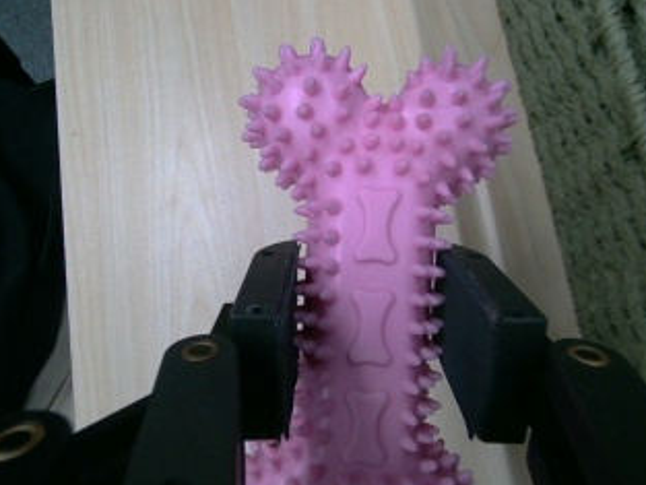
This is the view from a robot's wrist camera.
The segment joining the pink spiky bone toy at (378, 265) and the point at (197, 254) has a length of 164 mm.
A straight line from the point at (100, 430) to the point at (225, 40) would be 231 mm long.
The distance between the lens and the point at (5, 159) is 313 mm.
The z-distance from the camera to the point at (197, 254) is 224 mm.
